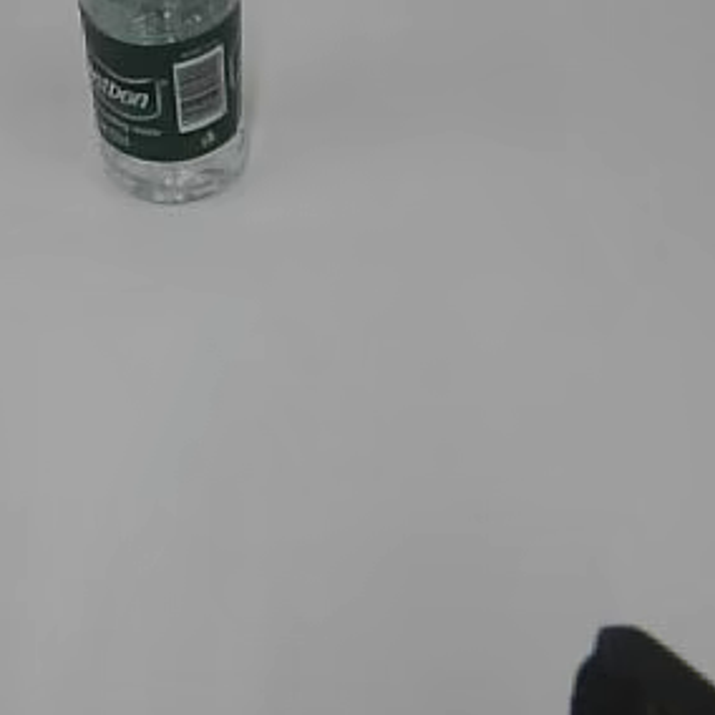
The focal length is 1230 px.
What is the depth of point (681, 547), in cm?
38.5
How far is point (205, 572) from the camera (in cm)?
38.4
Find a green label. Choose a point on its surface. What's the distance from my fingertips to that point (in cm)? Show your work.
Where the fingertips would meet: pixel (238, 671), depth ≈ 12.1 cm
Green label: pixel (169, 106), depth ≈ 44.9 cm
Forward = object depth − fingertip depth = 44.9 − 12.1 = 32.8 cm
Right of the fingertips ≈ -2.8 cm
Down from the fingertips ≈ -13.6 cm
Distance = √(forward² + right² + down²) = √(32.8² + (-2.8)² + (-13.6)²) = 35.6 cm
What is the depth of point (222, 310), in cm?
45.0
